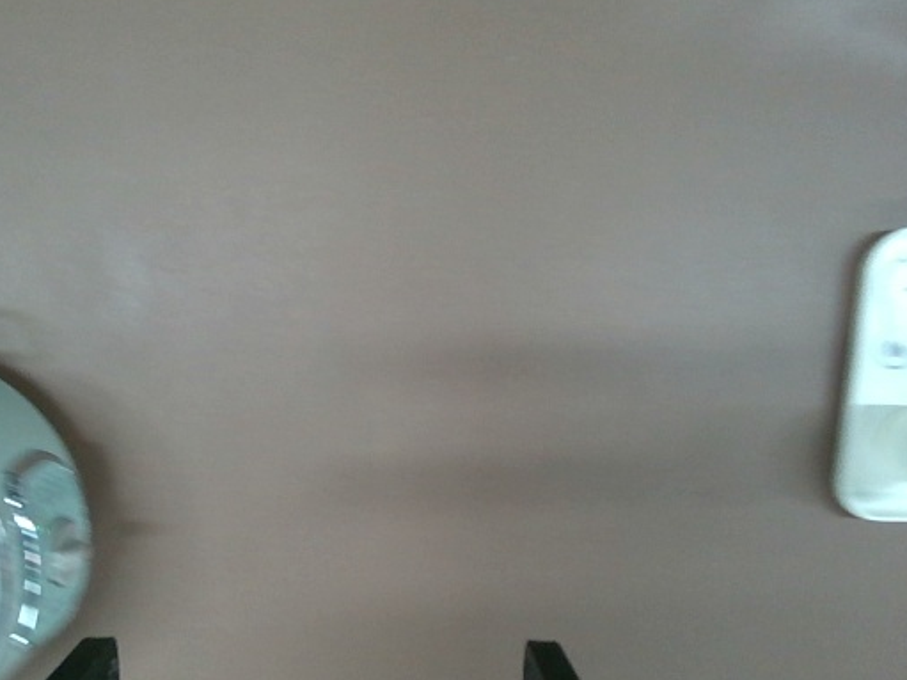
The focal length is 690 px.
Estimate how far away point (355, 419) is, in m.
0.514
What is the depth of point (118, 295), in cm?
49.6
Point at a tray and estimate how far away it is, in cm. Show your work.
Location: (884, 375)
Endpoints: (878, 238), (878, 521)
Size in pixels = 521 − 238 = 283 px
True size ≈ 21.5 cm
Distance = focal length × true size ÷ size in pixels = 690 × 21.5 ÷ 283 = 52.4 cm
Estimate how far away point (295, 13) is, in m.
0.476
